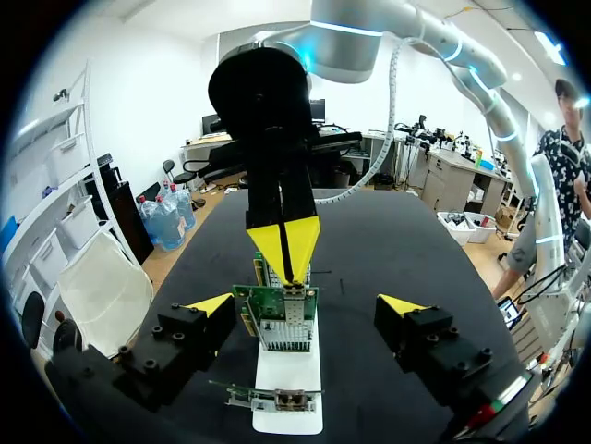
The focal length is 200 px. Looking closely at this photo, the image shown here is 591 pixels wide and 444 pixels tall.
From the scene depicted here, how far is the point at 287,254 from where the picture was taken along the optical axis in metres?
0.126

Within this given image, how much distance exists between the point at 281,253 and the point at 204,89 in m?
3.571

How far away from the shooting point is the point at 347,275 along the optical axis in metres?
0.343

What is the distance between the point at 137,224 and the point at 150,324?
1.617 meters

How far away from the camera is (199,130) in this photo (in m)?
2.502

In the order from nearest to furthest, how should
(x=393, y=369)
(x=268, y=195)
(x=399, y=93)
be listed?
(x=268, y=195)
(x=393, y=369)
(x=399, y=93)

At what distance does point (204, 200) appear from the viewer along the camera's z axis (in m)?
2.272

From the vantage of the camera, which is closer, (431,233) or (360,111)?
(431,233)

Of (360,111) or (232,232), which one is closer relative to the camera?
(232,232)

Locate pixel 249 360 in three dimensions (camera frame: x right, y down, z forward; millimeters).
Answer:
(-74, 180, 209)

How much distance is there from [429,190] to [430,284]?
1.889m

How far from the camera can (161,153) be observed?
1803 millimetres

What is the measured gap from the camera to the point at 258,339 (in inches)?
9.35

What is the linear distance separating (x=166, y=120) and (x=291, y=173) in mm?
2711

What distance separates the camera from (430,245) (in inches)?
15.86

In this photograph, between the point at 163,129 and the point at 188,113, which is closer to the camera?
the point at 163,129

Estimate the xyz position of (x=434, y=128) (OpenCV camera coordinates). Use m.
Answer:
(2.027, -1.528, 2.243)

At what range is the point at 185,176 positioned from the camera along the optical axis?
1.943 metres

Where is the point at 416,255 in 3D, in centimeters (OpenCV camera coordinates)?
(25.0, 6.6, 37.8)

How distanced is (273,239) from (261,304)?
0.063 meters

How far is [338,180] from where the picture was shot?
7.963 feet

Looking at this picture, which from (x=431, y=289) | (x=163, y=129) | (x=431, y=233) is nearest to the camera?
(x=431, y=289)

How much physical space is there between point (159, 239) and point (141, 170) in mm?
867
